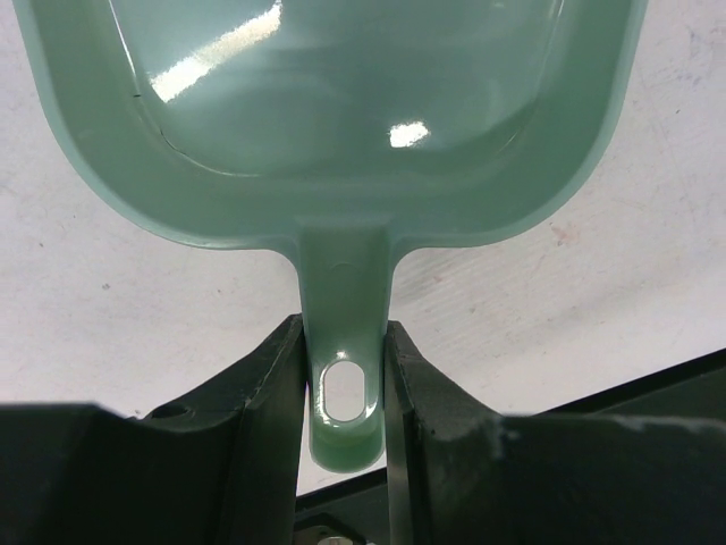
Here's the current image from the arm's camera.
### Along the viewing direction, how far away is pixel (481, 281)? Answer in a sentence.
The camera is separated from pixel (481, 281) by 7.8 inches.

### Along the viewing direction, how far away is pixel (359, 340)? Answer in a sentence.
The camera is separated from pixel (359, 340) by 5.1 inches.

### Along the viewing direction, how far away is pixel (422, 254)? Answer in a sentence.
The camera is separated from pixel (422, 254) by 7.4 inches.

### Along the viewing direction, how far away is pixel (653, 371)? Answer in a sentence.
The camera is separated from pixel (653, 371) by 9.7 inches.

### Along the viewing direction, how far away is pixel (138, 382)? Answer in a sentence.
The camera is separated from pixel (138, 382) by 9.3 inches.

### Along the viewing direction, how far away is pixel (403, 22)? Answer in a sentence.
The camera is separated from pixel (403, 22) by 4.7 inches.

